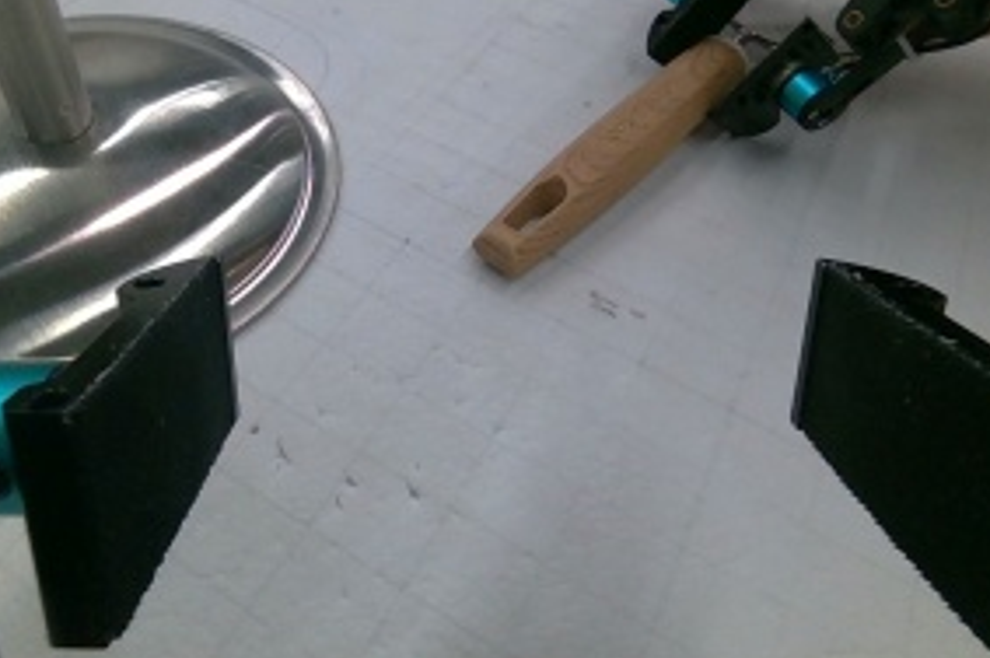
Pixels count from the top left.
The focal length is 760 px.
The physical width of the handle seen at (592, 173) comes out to 0.8 inches.
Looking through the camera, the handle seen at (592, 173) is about 8.4 inches away.
